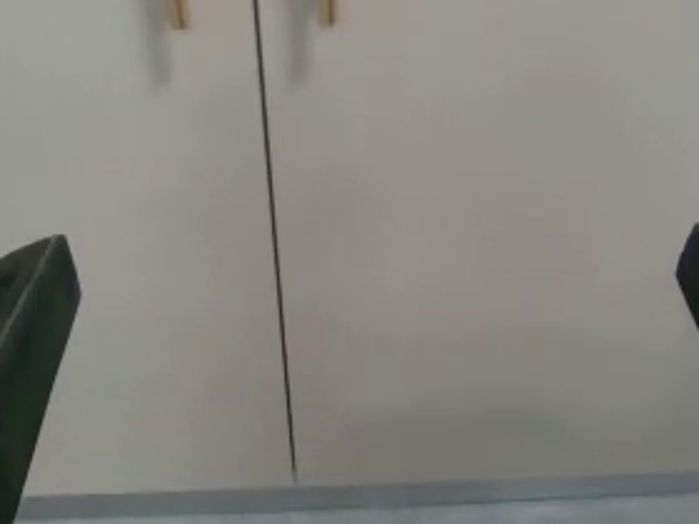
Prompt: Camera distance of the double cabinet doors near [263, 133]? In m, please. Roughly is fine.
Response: The double cabinet doors near [263, 133] sits about 0.50 meters away.

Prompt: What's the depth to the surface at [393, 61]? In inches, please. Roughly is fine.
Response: It's roughly 19 inches from the lens.

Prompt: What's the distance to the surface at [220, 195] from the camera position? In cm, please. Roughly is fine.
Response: I'd say 53 centimeters.

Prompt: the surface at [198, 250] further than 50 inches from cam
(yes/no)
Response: no

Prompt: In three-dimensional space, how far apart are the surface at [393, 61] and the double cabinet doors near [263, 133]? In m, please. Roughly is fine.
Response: I get 0.09 meters.

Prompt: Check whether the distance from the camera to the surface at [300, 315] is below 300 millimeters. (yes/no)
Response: no

